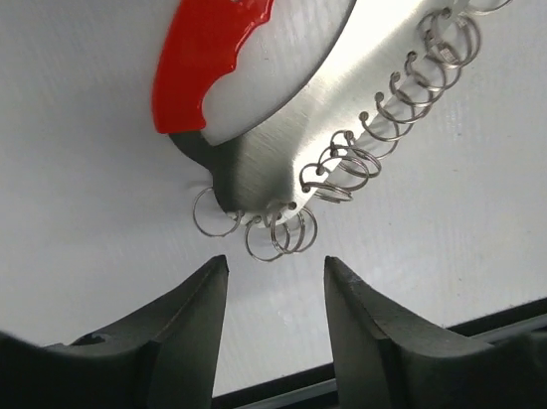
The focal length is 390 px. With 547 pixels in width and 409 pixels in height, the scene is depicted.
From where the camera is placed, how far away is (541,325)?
24.1cm

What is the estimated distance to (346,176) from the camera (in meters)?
0.180

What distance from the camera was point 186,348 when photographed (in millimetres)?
88

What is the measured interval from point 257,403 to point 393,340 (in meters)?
0.199

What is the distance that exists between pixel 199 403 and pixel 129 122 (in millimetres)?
109

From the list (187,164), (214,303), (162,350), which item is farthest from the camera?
(187,164)

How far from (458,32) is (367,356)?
142 millimetres

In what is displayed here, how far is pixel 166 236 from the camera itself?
18.0cm

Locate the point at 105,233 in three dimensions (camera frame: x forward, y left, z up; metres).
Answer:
(0.176, 0.075, -0.013)

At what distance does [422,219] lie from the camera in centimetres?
19.7

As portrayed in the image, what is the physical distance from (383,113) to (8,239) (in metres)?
0.173

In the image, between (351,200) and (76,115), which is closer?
(76,115)

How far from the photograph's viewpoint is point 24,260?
176 millimetres

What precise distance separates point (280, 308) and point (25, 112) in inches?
5.75

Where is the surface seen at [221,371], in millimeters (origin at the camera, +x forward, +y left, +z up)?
(221, 30, -97)

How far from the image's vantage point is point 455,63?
0.165m

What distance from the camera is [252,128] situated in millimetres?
165

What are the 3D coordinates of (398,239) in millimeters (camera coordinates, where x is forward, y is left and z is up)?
(200, -64, -18)

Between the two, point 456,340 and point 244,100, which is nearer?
point 456,340

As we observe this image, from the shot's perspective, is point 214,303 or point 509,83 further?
point 509,83

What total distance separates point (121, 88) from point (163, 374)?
0.384ft

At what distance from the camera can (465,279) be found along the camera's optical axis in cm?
21.8

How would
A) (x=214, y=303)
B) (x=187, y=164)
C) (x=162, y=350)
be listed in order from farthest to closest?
1. (x=187, y=164)
2. (x=214, y=303)
3. (x=162, y=350)
